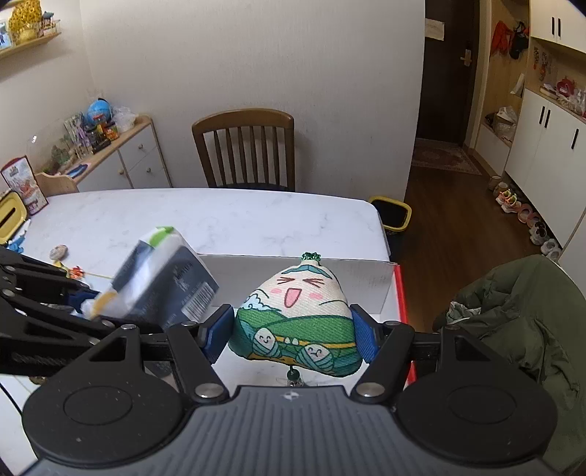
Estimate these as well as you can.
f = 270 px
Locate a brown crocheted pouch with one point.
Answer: brown crocheted pouch not visible
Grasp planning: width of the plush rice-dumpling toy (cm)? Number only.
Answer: 5.5
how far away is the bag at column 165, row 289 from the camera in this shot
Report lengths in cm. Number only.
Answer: 16.8
